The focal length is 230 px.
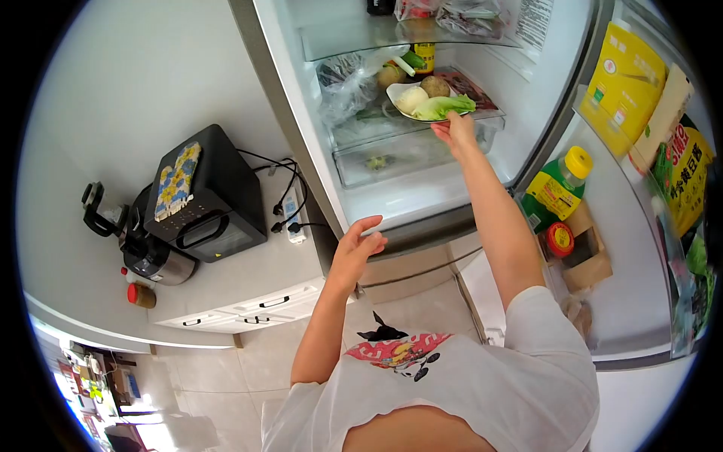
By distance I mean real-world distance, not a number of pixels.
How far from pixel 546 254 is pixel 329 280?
0.41 metres

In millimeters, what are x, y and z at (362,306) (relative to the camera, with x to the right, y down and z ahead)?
(-44, 530, 1305)

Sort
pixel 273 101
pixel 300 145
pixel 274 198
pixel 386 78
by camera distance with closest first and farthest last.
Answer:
pixel 273 101 → pixel 300 145 → pixel 386 78 → pixel 274 198

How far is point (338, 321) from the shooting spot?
347mm

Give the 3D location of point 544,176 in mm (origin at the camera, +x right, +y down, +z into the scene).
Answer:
(325, -75, 335)

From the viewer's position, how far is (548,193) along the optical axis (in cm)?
34.1

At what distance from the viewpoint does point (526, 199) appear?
1.392ft

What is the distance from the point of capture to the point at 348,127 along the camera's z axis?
1.699 ft

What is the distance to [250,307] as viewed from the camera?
72.3cm

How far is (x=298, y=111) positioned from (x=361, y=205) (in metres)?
0.30

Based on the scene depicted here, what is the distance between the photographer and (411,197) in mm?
546

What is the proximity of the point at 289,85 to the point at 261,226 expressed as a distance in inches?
22.41

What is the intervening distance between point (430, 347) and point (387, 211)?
0.29 m

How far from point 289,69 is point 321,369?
41.6 centimetres

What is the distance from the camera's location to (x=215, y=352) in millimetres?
1119

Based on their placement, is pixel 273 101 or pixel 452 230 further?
pixel 452 230

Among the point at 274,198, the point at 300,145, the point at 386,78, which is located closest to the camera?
the point at 300,145

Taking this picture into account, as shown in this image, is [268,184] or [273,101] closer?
[273,101]

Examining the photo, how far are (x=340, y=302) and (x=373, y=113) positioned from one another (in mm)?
452

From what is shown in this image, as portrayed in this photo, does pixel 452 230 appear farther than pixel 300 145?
Yes

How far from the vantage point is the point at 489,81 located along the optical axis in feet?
1.55

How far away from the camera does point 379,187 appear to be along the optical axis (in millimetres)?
571

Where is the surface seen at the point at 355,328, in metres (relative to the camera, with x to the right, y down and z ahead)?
(-0.083, 0.659, 1.252)
